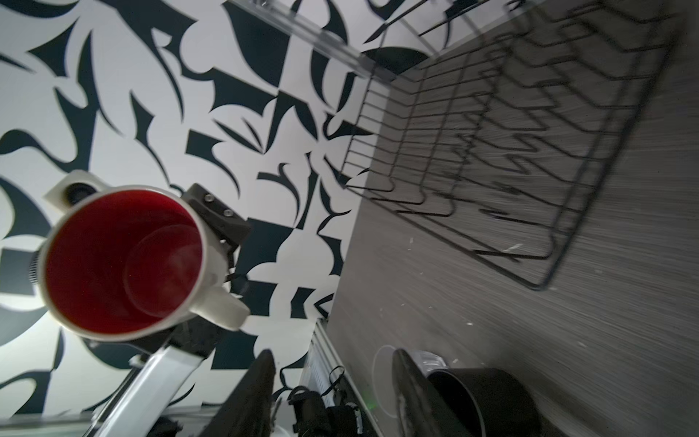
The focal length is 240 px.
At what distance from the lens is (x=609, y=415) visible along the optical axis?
22.2 cm

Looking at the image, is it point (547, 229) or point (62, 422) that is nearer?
point (547, 229)

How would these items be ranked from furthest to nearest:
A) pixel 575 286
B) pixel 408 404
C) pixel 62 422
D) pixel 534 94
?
pixel 62 422, pixel 534 94, pixel 575 286, pixel 408 404

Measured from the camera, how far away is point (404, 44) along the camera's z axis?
1.896 ft

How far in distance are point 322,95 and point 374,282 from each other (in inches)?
18.83

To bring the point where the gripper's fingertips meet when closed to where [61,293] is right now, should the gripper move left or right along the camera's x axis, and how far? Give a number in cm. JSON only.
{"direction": "left", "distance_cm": 16.0}

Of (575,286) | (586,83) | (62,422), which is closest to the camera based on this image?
(575,286)

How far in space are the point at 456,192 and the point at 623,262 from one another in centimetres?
21.1

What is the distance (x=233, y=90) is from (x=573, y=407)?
29.55 inches

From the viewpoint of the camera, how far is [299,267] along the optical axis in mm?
725

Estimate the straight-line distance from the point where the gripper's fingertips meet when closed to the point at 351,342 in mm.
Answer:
562

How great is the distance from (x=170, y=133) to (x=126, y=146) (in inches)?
3.54

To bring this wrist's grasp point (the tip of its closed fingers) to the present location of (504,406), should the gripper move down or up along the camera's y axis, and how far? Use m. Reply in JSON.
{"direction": "down", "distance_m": 0.127}

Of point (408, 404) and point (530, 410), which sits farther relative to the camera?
point (530, 410)

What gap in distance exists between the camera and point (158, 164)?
0.558 m

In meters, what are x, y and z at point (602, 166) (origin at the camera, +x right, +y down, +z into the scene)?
(0.281, -0.053, 0.257)

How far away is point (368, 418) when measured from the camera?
488 mm

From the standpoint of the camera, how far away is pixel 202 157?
0.587 metres

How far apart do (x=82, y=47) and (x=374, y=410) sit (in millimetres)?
878

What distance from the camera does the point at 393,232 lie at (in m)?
0.550

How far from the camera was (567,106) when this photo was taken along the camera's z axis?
0.980ft

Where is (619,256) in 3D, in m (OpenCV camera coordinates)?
(0.274, 0.032, 0.236)

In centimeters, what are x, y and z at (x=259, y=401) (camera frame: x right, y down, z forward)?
(-2.3, 5.1, 7.4)

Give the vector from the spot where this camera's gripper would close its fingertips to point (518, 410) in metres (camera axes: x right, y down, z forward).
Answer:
(0.186, 0.134, 0.161)

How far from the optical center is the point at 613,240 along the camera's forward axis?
0.242 meters

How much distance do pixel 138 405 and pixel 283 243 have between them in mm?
430

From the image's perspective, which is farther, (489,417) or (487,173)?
(487,173)
